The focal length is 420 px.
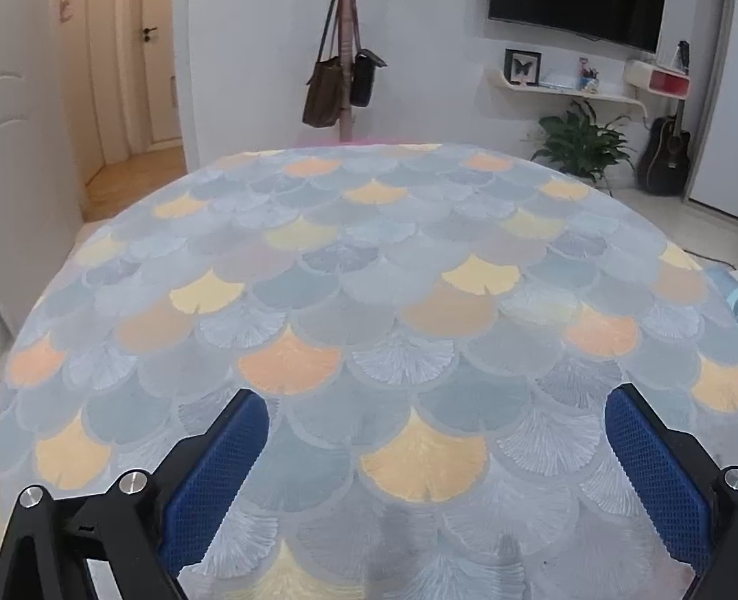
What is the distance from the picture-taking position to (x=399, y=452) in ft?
0.635

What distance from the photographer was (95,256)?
0.331 meters

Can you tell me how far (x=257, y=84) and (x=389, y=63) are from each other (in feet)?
1.883

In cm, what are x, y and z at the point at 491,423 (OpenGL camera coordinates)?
(6.0, -6.3, -20.1)

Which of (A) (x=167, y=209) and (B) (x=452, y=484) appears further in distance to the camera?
(A) (x=167, y=209)

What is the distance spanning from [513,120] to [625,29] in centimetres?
84.0

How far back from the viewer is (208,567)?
148 millimetres

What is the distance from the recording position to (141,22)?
2.422 m

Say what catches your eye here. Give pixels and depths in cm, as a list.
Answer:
- scale-patterned cloth (369, 301): 27.8 cm

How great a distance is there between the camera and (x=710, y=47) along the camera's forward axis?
1.675 meters

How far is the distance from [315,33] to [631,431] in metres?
1.818

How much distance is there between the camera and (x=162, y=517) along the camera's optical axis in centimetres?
6.7

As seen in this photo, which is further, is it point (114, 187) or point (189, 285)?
point (114, 187)

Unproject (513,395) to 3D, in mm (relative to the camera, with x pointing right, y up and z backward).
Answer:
(76, -52, -214)

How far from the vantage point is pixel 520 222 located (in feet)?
1.152

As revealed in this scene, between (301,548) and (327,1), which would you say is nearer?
(301,548)

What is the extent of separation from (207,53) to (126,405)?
1738 millimetres

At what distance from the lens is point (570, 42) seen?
5.406ft
